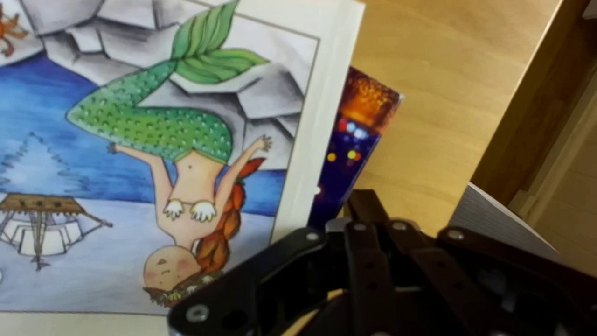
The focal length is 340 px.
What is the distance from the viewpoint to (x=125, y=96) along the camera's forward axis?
11.3 cm

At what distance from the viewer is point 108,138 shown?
4.60 inches

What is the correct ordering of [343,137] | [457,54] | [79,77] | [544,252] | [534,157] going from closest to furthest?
[79,77] → [343,137] → [457,54] → [544,252] → [534,157]

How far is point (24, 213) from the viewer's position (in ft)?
0.396

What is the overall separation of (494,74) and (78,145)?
7.21 inches

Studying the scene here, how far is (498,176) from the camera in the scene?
106.8cm

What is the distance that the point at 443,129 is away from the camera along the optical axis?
6.87 inches

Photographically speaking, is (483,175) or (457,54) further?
(483,175)

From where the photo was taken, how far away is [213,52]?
11.3 centimetres

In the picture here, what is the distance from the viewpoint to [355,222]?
0.429 ft

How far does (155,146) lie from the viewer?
0.396ft

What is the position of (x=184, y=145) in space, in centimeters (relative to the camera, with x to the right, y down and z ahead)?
(-4.1, -0.9, 12.2)

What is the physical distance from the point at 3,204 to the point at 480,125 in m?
0.206

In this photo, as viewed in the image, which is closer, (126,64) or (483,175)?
(126,64)

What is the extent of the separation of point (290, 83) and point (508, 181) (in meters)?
1.160

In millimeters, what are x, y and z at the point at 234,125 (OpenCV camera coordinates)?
(-23, -16, 123)

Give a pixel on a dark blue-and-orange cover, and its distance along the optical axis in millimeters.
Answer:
[357,140], 142 millimeters
